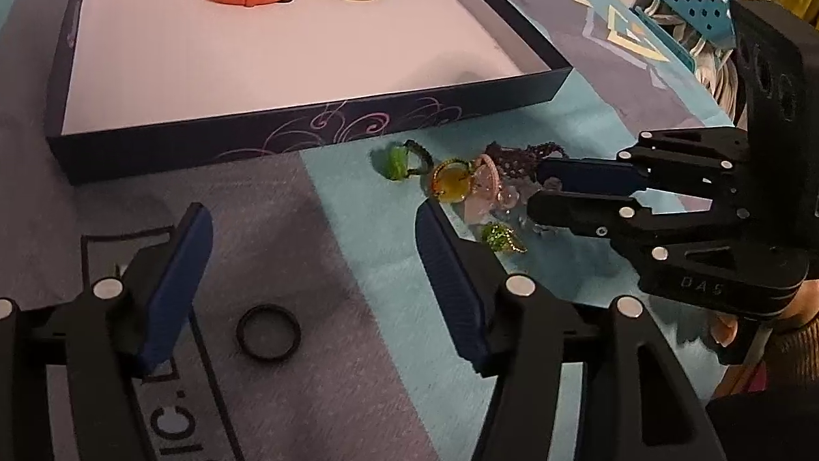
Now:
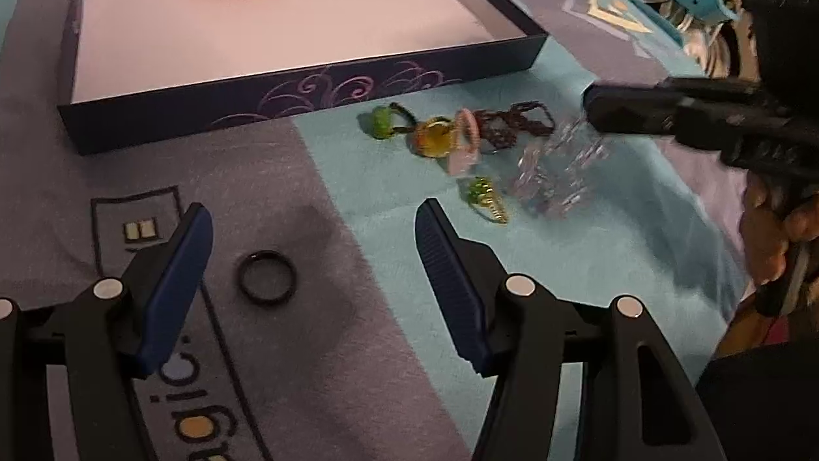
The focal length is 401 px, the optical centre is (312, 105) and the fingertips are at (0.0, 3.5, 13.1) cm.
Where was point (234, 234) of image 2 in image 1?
[235, 283]
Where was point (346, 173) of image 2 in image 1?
[356, 218]
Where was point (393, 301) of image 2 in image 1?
[398, 359]
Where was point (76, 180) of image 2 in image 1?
[66, 213]
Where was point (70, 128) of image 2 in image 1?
[60, 156]
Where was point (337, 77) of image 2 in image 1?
[352, 113]
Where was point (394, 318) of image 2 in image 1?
[398, 377]
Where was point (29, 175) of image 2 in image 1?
[17, 203]
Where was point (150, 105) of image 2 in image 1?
[148, 138]
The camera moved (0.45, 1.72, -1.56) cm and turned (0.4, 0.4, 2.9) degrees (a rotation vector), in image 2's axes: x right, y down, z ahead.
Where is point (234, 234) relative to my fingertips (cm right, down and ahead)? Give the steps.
In image 1: (235, 283)
Lens distortion: too large to triangulate
Depth by eye ≈ 15.2 cm
Right of the camera ≈ -3.1 cm
Down from the camera ≈ 5.1 cm
From the fingertips = (right, down, depth) - fingertips = (-3.1, 5.1, 15.2) - (0.0, 3.5, 13.1) = (-3.1, 1.6, 2.1) cm
Between the fingers? no
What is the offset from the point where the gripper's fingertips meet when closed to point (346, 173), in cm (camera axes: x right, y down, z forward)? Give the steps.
In image 1: (356, 218)
Lens distortion: small
Corrected for the turn = (356, 218) rotated by (-0.4, -0.4, -2.9) degrees = (359, 219)
Shift in y = 219 - 173 = 46 px
Pixels from centre = 219 - 105 = 114 px
Depth = (focal length · move down - pixels from centre · move ahead) / shift = (401 · 1.72 - 114 · (-1.56)) / 46 = (689.72 - (-177.84)) / 46 = 867.56 / 46 = 18.9 cm
Right of the camera = (x - centre x) · depth / focal length = (346 - 312) · 18.9 / 401 = 1.6 cm
Down from the camera = (y - centre y) · depth / focal length = (173 - 105) · 18.9 / 401 = 3.2 cm
From the fingertips = (right, down, depth) - fingertips = (1.6, 3.2, 18.9) - (0.0, 3.5, 13.1) = (1.6, -0.3, 5.8) cm
Between the fingers? no
